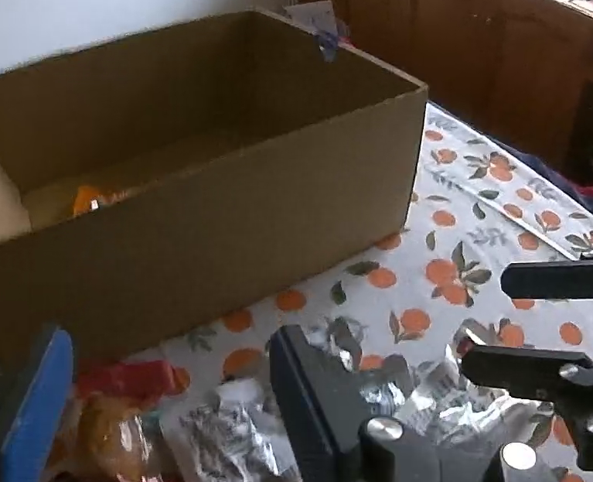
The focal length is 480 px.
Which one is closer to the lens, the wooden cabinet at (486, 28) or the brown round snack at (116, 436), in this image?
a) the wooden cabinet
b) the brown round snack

b) the brown round snack

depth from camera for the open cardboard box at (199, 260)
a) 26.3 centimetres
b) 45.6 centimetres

a) 26.3 centimetres

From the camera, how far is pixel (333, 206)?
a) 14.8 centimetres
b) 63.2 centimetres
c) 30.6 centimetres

c) 30.6 centimetres

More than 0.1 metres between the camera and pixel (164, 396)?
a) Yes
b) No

a) Yes

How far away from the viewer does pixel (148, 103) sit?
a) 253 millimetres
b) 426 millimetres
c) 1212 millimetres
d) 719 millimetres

b) 426 millimetres

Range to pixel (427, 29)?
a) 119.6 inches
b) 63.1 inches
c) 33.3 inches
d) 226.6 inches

b) 63.1 inches

